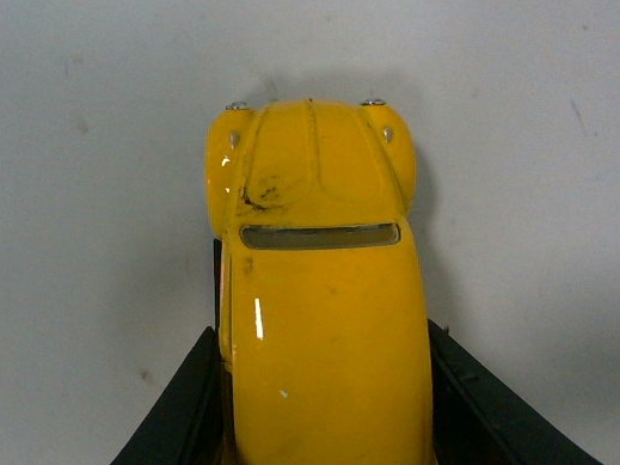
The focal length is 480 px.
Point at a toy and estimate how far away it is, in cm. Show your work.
Location: (311, 178)
Endpoints: (220, 309), (423, 302)
Apparent size = √((423 − 220)² + (309 − 302)²) = 203 px
Physical size ≈ 3.7 cm
Depth = focal length × physical size ÷ apparent size = 480 × 3.7 ÷ 203 = 8.7 cm
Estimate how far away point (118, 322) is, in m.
0.113
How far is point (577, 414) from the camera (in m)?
0.115
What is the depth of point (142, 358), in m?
0.111
